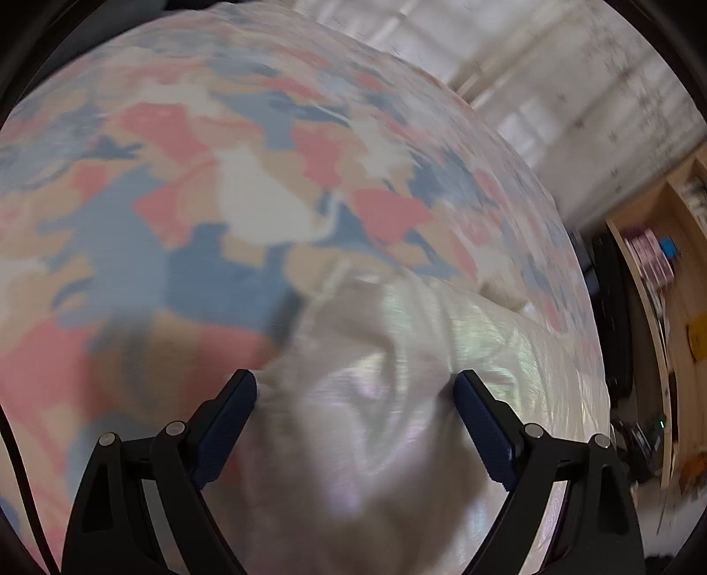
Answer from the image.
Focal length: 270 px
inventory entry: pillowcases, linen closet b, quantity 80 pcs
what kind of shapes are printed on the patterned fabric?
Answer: they're irregular, patchy shapes, some of which look like animal silhouettes.
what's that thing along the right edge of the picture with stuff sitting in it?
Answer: it's a wooden shelf unit.
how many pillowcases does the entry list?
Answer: it lists 80 pcs.
Estimate, in the real 3D scene, the distance from the bedspread at pixel <177, 199> to the point at pixel <376, 398>.
Answer: Straight line: 18.9 centimetres.
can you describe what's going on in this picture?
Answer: a gripper with two black fingers is held over a shiny, whitish piece of material on a patterned fabric surface that looks like a bed. there's a light curtain in the background and a wooden shelf with some items on it off to the side.
Say the depth of the point at pixel <376, 398>.
Answer: Approximately 11.7 centimetres.
